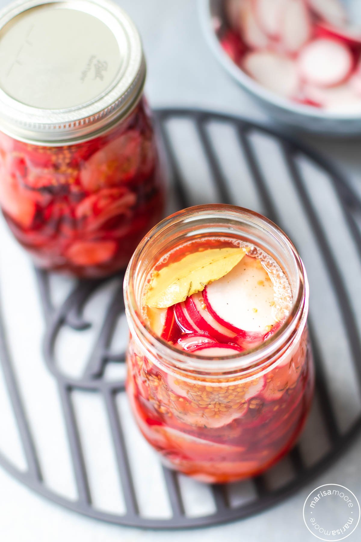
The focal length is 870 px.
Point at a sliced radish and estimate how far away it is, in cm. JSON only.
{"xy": [196, 446], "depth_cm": 36.4}
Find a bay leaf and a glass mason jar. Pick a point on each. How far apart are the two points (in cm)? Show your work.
Bay leaf: pixel (190, 275), depth ≈ 35.3 cm
Glass mason jar: pixel (220, 389), depth ≈ 33.2 cm
Offset across the image ≈ 4.5 cm
Depth offset = 35.3 − 33.2 = 2.1 cm
Straight-line distance = √(offset across the image² + depth offset²) = √(4.5² + 2.1²) = 5.0 cm
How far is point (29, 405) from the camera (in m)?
0.447
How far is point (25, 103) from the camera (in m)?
0.376
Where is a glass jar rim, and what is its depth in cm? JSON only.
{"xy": [216, 361], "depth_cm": 31.7}
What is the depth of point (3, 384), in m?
0.452
